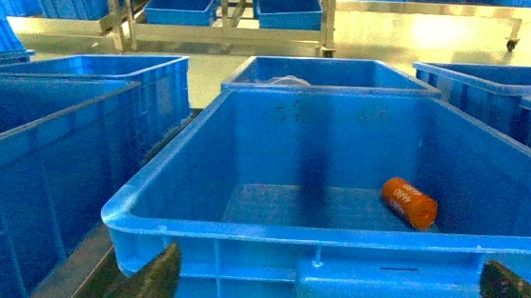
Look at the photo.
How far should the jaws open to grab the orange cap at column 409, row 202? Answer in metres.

Around 0.043 metres, I'd say.

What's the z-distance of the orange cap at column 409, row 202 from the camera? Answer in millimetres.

It's about 504 millimetres away.

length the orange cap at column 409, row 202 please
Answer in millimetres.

Roughly 87 millimetres.

